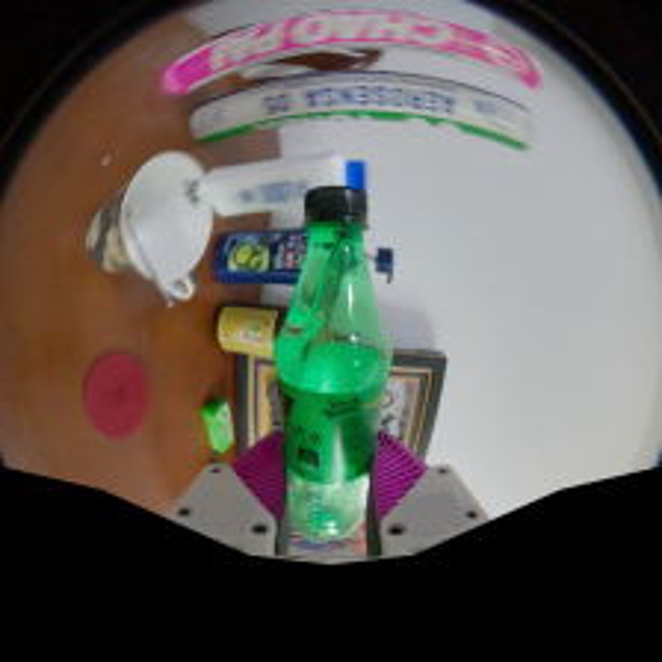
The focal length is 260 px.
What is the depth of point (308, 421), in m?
0.10
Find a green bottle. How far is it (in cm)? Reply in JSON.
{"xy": [332, 353], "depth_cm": 9.8}
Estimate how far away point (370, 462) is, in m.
0.12
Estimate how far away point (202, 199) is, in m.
0.17
